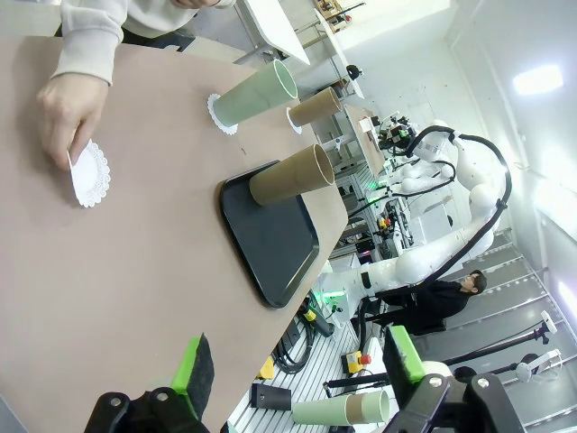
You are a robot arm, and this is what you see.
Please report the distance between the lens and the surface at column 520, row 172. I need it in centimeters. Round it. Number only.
362
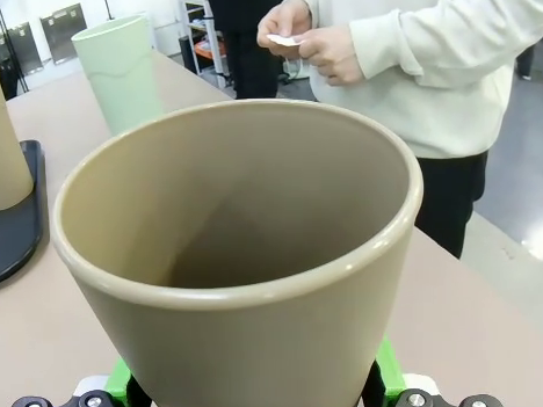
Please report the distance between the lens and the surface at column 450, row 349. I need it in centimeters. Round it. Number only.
23
